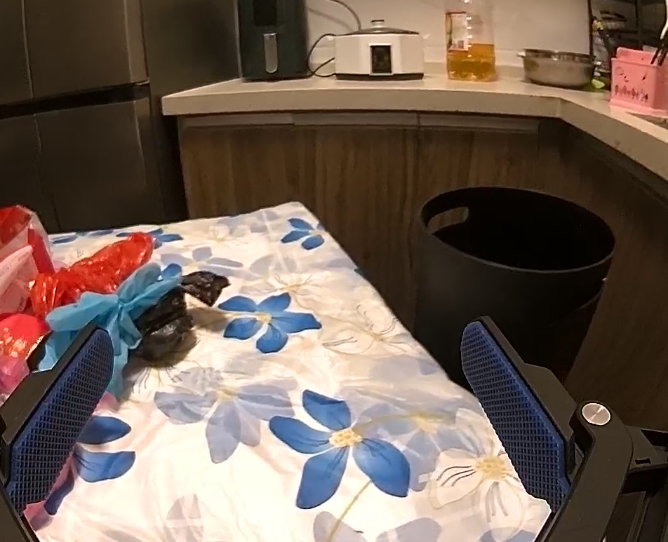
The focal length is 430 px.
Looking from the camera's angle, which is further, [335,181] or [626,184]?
[335,181]

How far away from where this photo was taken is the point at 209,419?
295 millimetres

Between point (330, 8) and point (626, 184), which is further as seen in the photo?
point (330, 8)

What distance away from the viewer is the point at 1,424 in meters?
0.064

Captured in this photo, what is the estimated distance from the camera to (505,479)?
0.253 m

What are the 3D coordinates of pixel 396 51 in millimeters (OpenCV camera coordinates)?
(186, -595, 1057)

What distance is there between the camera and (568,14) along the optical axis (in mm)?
1149

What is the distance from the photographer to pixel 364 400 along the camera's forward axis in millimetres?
320

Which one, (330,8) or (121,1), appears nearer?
(121,1)

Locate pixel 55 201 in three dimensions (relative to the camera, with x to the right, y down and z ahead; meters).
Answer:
(-0.801, -0.178, 1.035)

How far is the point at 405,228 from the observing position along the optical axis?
1.053 m

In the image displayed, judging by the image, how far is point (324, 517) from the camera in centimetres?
23.5

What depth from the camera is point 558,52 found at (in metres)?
1.034

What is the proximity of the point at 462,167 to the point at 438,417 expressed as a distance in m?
0.772

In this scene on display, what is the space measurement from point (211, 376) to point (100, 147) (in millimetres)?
864

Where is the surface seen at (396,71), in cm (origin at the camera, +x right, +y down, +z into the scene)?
(18.4, -54.3, 107.9)

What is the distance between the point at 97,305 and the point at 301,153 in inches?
31.14

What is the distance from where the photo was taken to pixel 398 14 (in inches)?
49.44

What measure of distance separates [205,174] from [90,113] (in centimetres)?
34.9

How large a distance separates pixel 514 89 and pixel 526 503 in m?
0.980

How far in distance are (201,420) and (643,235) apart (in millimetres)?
643

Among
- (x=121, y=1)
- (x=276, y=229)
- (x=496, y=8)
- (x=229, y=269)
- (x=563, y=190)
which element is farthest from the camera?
(x=496, y=8)

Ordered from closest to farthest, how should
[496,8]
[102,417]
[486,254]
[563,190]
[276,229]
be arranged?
1. [102,417]
2. [486,254]
3. [276,229]
4. [563,190]
5. [496,8]
